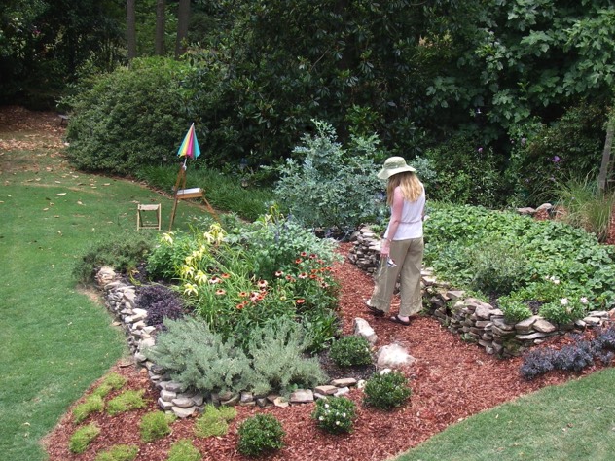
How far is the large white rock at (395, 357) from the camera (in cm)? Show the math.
Endpoints: (375, 364), (414, 358)
True size: about 36.1 cm
Size in pixels = sqrt((414 - 375)^2 + (364 - 358)^2) = 39 px
Focal length: about 680 px
Distance from the camera = focal length * true size / size in pixels = 680 * 36.1 / 39 = 629.4 cm
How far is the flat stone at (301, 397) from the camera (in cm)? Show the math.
Endpoints: (289, 397), (313, 395)
True size: about 21.1 cm
Size in pixels = sqrt((313 - 289)^2 + (397 - 395)^2) = 24 px
Distance from the camera = focal length * true size / size in pixels = 680 * 21.1 / 24 = 597.8 cm
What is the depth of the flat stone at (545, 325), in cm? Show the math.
Endpoints: (535, 320), (555, 330)
True size: about 20.4 cm
Size in pixels = sqrt((555 - 535)^2 + (330 - 320)^2) = 22 px
Distance from the camera = focal length * true size / size in pixels = 680 * 20.4 / 22 = 630.5 cm
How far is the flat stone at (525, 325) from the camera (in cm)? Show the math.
Endpoints: (514, 327), (537, 316)
True size: about 23.6 cm
Size in pixels = sqrt((537 - 514)^2 + (327 - 316)^2) = 25 px
Distance from the camera = focal length * true size / size in pixels = 680 * 23.6 / 25 = 641.9 cm
